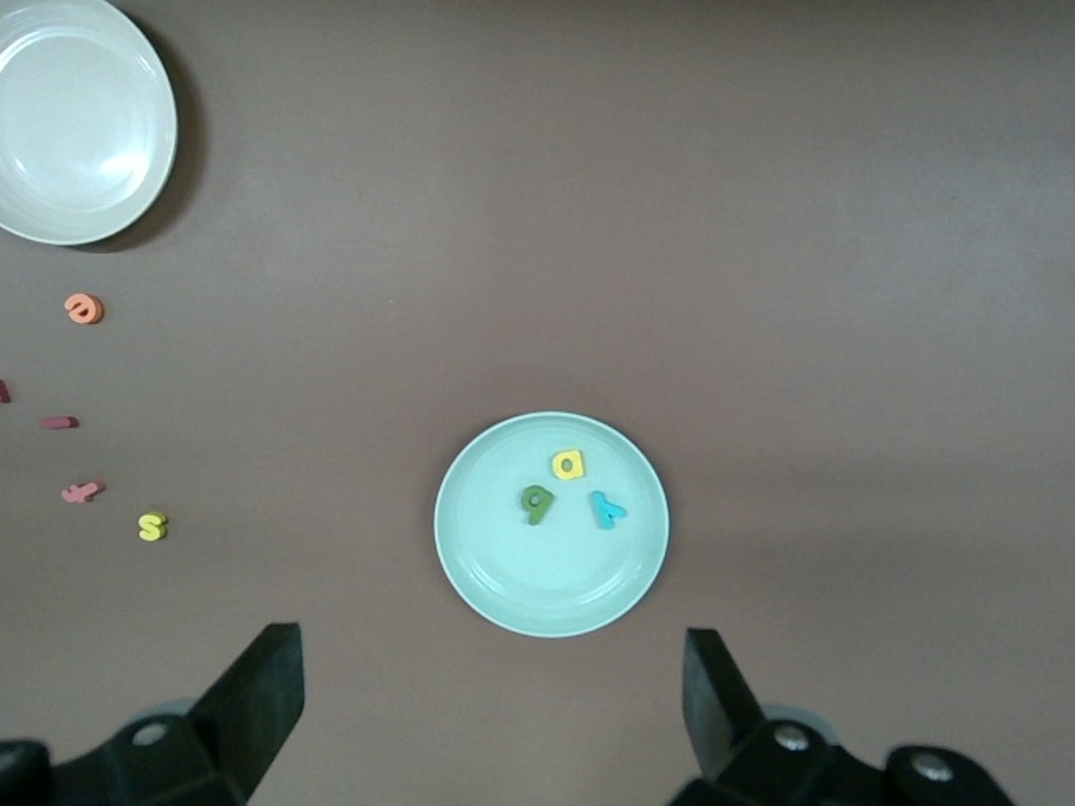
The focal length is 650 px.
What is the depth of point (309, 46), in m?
0.525
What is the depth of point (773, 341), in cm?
54.6
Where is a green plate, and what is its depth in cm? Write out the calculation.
Position in the image: (561, 575)
Opposite edges: (435, 535), (667, 514)
Apparent span = sqrt((667 - 435)^2 + (535 - 514)^2) = 233 px
Real span ≈ 19.8 cm
Distance = focal length * real span / apparent span = 650 * 19.8 / 233 = 55.2 cm
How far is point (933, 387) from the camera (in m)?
0.547
